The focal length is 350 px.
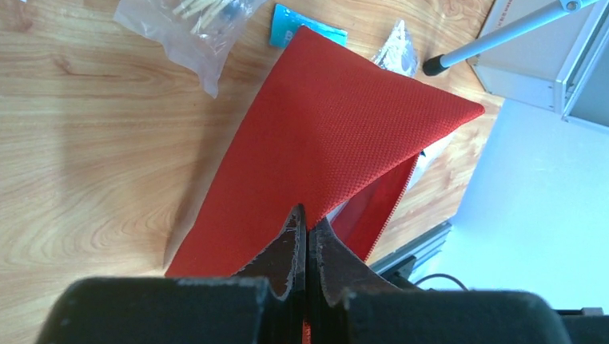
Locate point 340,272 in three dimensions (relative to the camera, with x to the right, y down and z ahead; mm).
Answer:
(8, 23, 80)

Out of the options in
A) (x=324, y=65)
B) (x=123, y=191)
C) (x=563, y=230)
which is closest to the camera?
(x=324, y=65)

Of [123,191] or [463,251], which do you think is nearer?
[123,191]

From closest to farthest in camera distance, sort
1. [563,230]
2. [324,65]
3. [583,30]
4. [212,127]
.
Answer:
[324,65] < [212,127] < [583,30] < [563,230]

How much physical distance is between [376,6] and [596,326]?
257 mm

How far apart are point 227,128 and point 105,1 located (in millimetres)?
96

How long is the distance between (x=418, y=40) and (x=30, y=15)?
1.053 feet

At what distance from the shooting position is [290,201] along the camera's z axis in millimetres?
146

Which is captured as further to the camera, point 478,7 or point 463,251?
point 463,251

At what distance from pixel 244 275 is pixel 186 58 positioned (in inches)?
5.72

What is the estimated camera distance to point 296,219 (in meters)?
0.123

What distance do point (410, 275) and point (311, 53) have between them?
0.635 meters

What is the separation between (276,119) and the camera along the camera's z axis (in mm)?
178

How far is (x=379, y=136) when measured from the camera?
13.2 cm

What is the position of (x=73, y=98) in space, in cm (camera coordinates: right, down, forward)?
(-10.4, -3.3, 15.7)

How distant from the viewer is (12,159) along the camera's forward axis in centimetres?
15.0

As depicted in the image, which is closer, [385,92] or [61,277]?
[385,92]

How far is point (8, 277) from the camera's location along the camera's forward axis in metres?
0.168

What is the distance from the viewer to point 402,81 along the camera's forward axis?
14.5 cm

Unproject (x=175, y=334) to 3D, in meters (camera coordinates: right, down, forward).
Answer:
(-0.012, 0.015, 0.031)

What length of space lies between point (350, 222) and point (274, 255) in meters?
0.128

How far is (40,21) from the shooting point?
138 mm

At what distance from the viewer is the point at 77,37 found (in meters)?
0.149
